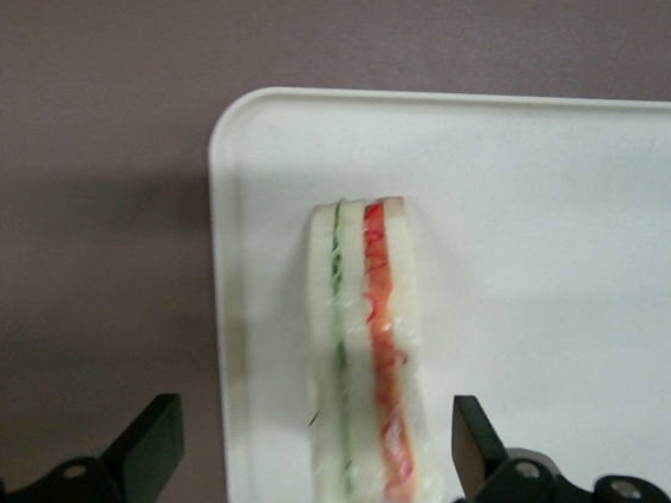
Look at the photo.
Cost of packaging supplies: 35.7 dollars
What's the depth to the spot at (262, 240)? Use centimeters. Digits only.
24.6

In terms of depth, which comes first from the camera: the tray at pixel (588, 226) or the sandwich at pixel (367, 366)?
sandwich

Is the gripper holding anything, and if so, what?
Nothing, its jaws are open

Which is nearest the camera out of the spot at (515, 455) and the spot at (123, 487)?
spot at (123, 487)

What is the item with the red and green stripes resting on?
A white tray

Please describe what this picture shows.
A wrapped sandwich with green and red fillings lies on a white tray on a brownish-grey surface, with two dark gripper jaws at the bottom of the view.

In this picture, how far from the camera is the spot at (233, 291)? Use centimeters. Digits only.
25.4

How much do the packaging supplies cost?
The packaging supplies cost 35.7 dollars.

